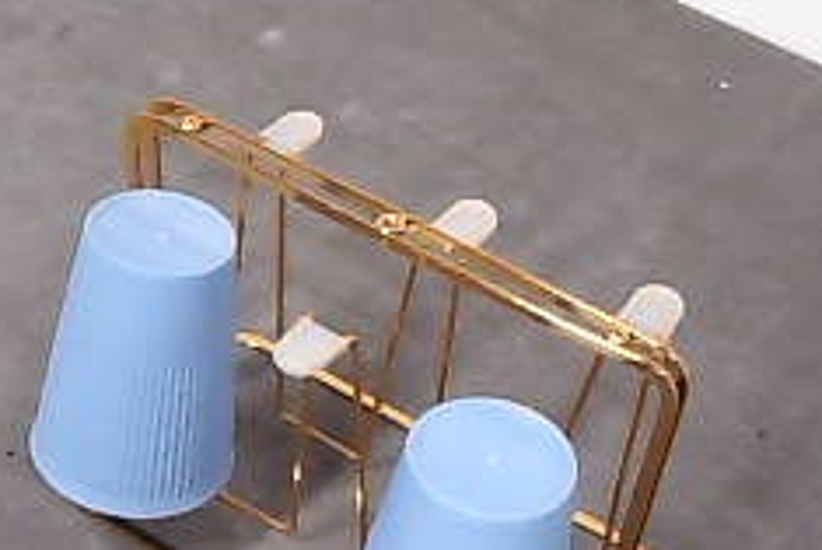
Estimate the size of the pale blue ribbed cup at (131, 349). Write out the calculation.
Real span ≈ 12.1 cm
Edge pixels: (131, 190), (131, 516)
Apparent span = 516 - 190 = 326 px
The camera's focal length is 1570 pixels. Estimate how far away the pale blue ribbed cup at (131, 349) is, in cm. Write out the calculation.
Depth = focal length * real span / apparent span = 1570 * 12.1 / 326 = 58.3 cm
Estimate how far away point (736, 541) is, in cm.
66.9
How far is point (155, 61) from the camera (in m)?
0.865
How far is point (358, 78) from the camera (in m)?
0.866
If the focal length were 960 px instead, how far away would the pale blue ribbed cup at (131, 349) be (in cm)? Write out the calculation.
Depth = focal length * real span / apparent span = 960 * 12.1 / 326 = 35.6 cm
